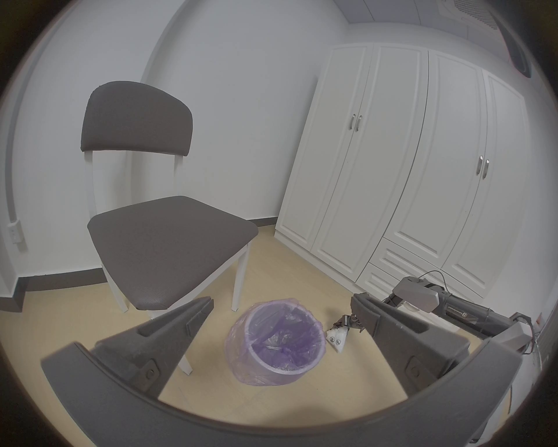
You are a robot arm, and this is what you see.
Depth-wise, the spot at (311,214) exceeds the spot at (219,313) by 52.0 centimetres.
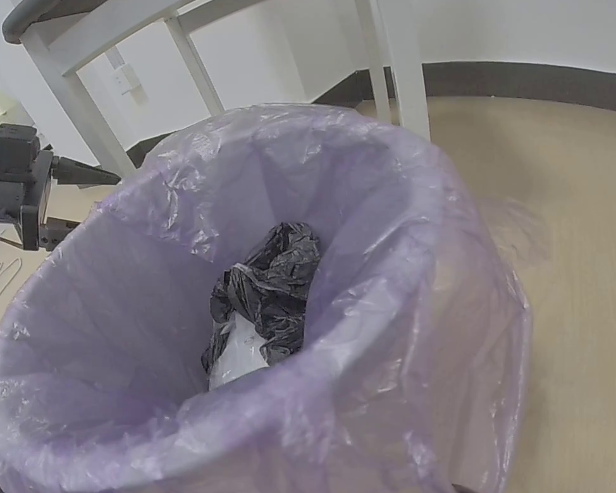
Depth-wise, the spot at (322,66) exceeds the spot at (241,304) by 60.0 centimetres.
